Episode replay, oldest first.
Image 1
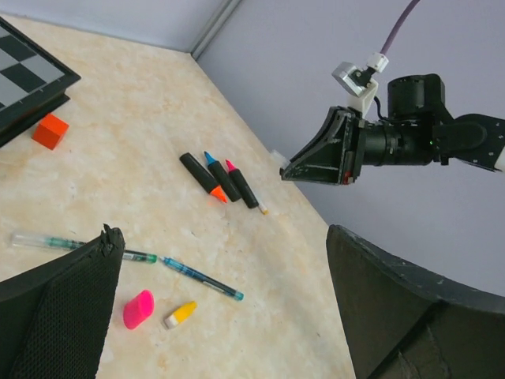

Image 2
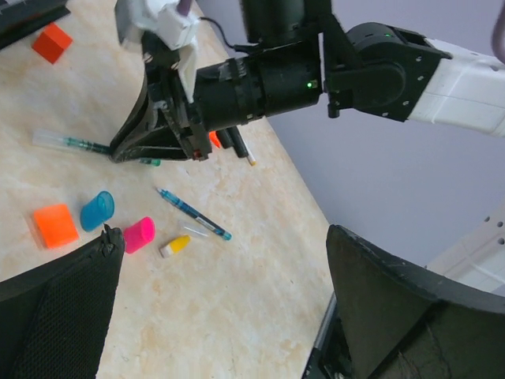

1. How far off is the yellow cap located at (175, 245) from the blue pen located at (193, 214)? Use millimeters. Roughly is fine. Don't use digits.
sixty-four millimetres
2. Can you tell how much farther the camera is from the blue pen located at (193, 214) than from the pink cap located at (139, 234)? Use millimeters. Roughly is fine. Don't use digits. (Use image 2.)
one hundred seven millimetres
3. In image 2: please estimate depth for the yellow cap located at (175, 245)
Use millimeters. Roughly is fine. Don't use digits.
three hundred fifty-two millimetres
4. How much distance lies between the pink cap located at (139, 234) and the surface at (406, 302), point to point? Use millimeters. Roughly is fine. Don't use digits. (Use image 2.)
two hundred fifty-eight millimetres
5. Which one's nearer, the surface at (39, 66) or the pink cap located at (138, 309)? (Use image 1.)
the pink cap located at (138, 309)
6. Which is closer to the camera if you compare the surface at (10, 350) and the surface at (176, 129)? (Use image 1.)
the surface at (10, 350)
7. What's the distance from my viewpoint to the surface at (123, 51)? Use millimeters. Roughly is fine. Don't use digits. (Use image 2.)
four hundred fifty-three millimetres
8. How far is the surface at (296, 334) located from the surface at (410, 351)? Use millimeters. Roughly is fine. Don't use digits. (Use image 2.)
four hundred thirty millimetres
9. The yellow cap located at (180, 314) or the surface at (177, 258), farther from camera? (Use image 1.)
the surface at (177, 258)
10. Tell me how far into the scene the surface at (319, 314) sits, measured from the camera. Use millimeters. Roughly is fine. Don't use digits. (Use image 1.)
five hundred thirty-four millimetres
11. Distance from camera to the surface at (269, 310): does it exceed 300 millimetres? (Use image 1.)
yep
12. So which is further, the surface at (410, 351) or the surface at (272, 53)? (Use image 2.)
the surface at (272, 53)
